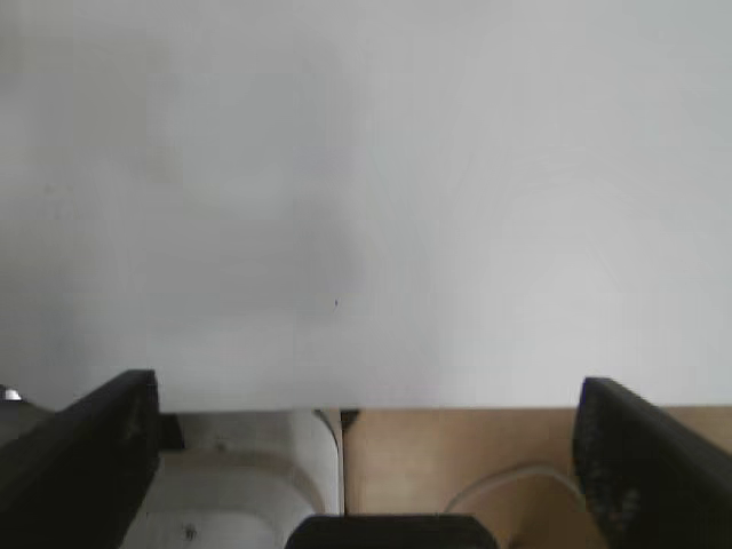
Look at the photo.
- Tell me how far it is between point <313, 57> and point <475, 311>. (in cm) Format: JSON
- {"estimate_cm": 14.5}
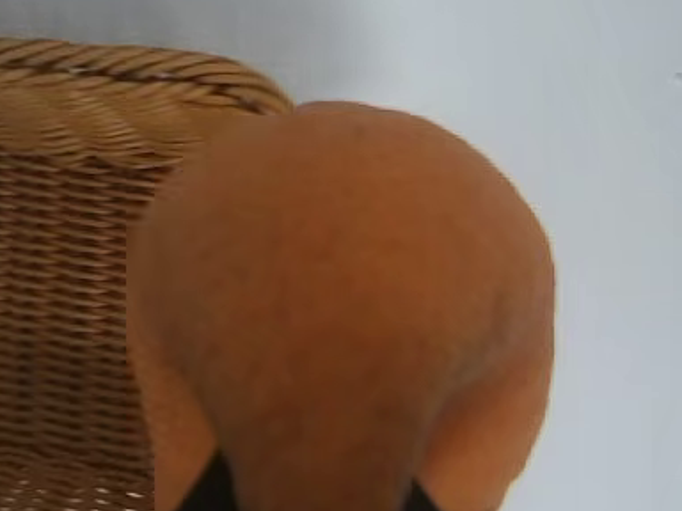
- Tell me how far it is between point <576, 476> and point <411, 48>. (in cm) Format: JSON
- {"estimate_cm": 16.5}
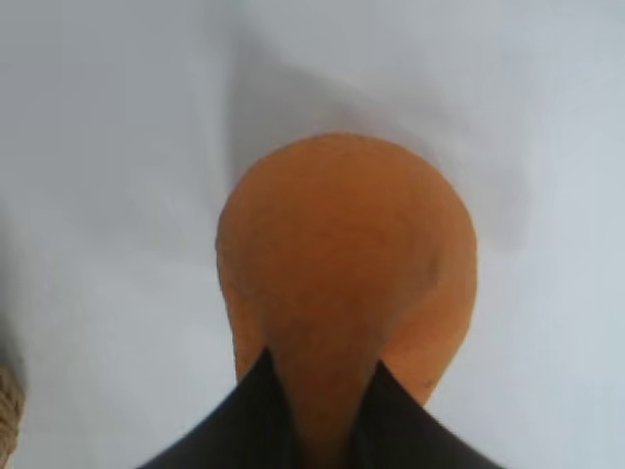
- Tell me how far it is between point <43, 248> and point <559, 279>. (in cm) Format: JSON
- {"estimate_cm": 16.4}
